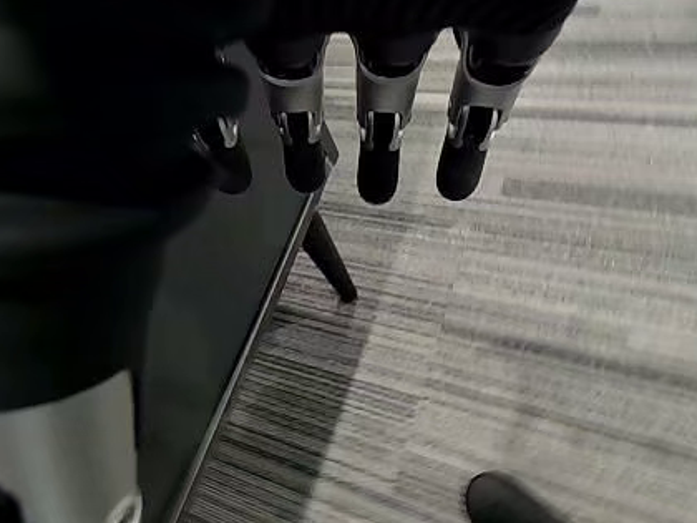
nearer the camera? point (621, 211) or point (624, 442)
Point (624, 442)
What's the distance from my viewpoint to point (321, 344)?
64.1 centimeters
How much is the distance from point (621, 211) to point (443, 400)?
30.6 centimeters
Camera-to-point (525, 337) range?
57.9 centimeters
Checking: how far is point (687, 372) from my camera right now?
52.4 centimeters
